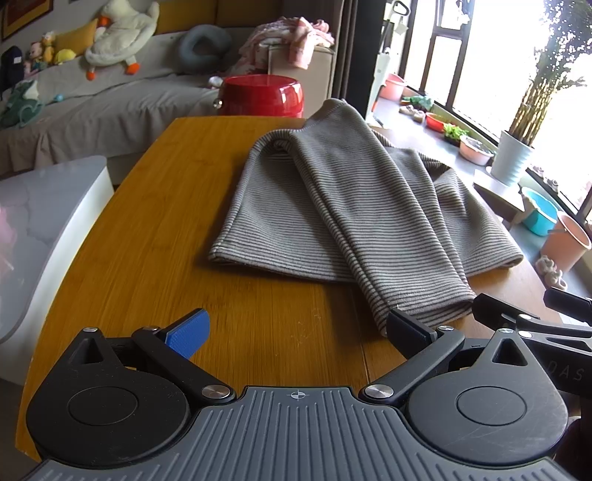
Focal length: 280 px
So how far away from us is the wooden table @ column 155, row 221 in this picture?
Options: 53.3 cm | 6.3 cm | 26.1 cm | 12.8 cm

26.1 cm

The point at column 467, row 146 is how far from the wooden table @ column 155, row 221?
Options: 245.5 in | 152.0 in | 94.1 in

94.1 in

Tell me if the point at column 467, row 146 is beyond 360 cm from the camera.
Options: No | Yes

No

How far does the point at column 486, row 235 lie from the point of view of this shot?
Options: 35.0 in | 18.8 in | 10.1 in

10.1 in

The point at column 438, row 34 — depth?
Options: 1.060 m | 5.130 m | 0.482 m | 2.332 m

2.332 m

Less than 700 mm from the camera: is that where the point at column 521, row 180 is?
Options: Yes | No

No

